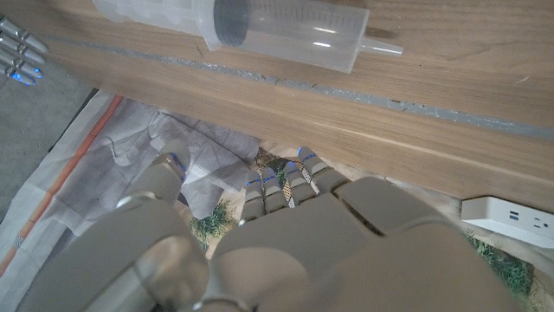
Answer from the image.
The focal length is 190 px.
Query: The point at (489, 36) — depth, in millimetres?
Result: 159 millimeters
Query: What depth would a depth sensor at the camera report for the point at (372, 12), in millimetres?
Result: 176 millimeters
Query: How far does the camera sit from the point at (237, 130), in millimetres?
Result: 597 millimeters
